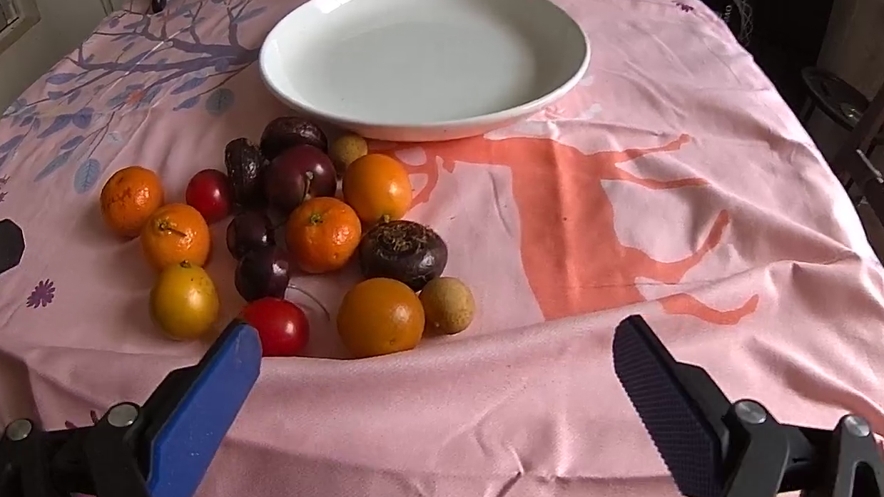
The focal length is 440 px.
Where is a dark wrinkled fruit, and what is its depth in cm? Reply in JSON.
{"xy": [404, 254], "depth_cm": 19.4}
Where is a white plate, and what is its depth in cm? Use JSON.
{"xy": [424, 58], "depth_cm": 33.9}
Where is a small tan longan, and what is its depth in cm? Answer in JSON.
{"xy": [446, 305], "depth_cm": 18.1}
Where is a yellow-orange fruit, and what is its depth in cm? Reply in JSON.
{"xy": [185, 300], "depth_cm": 16.7}
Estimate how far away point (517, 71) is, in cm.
32.5
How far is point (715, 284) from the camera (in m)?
0.18
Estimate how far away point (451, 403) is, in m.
0.16
